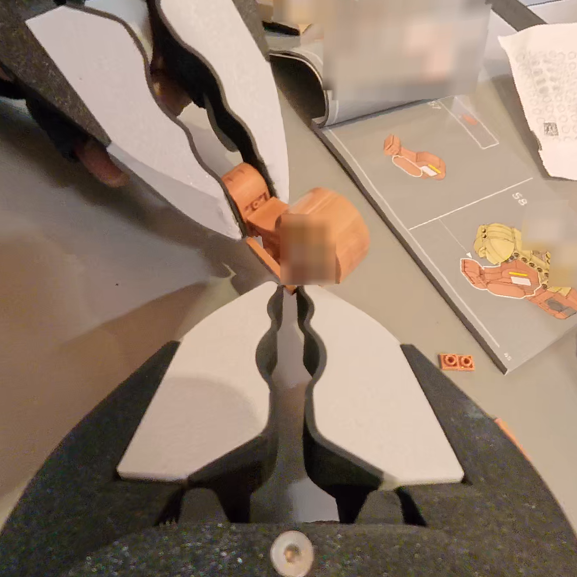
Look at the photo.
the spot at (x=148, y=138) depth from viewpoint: 12.9cm
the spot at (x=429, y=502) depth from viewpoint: 5.7cm
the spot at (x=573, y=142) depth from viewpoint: 27.6cm
